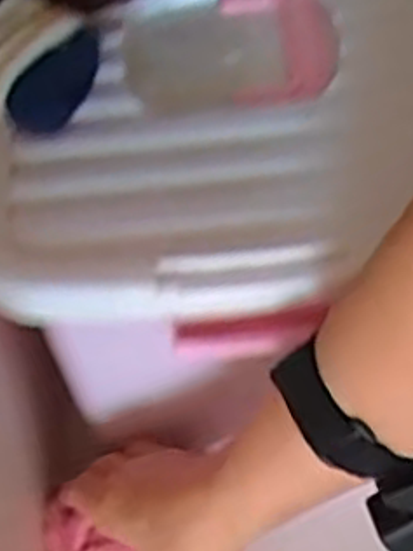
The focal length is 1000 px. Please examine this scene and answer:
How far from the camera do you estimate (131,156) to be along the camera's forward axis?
0.522 m

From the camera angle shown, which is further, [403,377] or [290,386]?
[290,386]

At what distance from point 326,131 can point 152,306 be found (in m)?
0.139

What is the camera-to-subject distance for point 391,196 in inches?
18.66

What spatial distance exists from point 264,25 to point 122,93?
0.102 m

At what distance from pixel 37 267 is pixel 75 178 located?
6.3 cm

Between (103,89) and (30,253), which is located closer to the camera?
(30,253)

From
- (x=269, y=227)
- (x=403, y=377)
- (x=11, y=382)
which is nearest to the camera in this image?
(x=403, y=377)

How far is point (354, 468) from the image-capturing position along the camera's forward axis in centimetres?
41.4

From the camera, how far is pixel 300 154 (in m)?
0.512

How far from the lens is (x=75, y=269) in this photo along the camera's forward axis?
466 millimetres

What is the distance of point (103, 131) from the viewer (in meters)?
0.540

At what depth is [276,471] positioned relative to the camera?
1.437 feet

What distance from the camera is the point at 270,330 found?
0.458 m

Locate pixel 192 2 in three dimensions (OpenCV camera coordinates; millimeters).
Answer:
(-8, -163, 632)

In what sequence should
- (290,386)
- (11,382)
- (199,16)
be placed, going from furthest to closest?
(199,16), (11,382), (290,386)

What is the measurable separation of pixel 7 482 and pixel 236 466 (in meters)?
0.162

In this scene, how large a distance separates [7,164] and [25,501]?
0.600ft

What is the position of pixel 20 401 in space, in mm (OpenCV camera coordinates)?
(-99, 68, 533)

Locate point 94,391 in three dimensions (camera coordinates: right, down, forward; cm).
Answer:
(-5.9, 6.1, 52.8)

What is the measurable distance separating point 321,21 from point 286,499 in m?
0.289

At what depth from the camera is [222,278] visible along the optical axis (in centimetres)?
45.7

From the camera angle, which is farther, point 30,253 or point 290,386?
point 30,253
